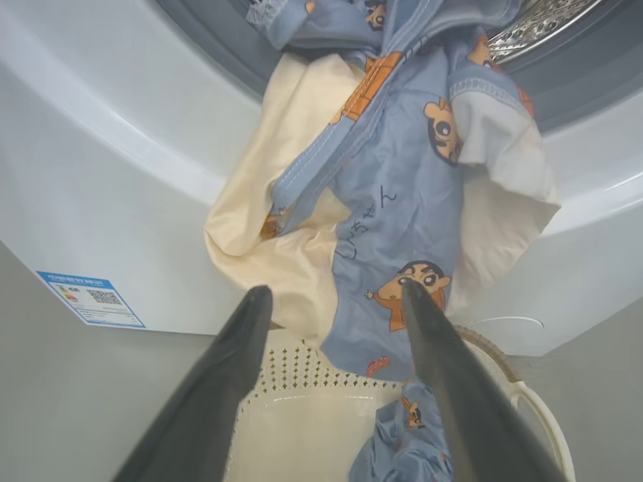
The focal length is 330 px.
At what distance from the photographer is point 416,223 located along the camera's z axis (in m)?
0.180

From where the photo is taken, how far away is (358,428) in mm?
357

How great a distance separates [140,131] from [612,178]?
0.302 meters

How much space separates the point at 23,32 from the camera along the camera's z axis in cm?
15.6

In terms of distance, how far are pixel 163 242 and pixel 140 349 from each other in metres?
0.202

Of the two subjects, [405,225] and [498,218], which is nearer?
[405,225]

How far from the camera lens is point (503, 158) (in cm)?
15.6

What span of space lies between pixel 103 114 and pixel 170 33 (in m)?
0.062

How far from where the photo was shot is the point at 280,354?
1.076ft

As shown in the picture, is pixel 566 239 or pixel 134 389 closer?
pixel 566 239

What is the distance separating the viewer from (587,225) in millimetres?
218

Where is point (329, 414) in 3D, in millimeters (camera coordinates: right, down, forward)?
(9, 188, 362)

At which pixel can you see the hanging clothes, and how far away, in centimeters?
(386,201), 17.3 centimeters

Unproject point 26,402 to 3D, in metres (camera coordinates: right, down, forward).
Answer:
(-0.304, 0.166, 0.349)

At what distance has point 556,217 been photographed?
8.76 inches

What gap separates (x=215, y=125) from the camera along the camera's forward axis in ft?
0.650

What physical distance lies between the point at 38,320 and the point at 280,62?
0.403 m

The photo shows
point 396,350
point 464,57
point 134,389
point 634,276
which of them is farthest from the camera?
point 134,389
